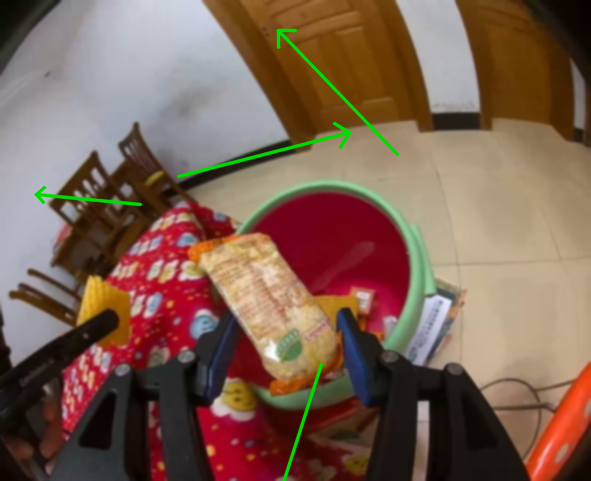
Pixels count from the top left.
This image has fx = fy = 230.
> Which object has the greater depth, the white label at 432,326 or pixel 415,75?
Pixel 415,75
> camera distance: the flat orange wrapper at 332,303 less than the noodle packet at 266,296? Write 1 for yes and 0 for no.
0
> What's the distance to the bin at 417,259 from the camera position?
~165 millimetres
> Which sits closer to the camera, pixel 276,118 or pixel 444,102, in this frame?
Pixel 444,102
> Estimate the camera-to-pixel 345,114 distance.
~1392 millimetres
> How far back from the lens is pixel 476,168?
~772 millimetres
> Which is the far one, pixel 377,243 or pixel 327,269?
Pixel 327,269
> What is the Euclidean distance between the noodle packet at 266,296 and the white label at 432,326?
~349 millimetres
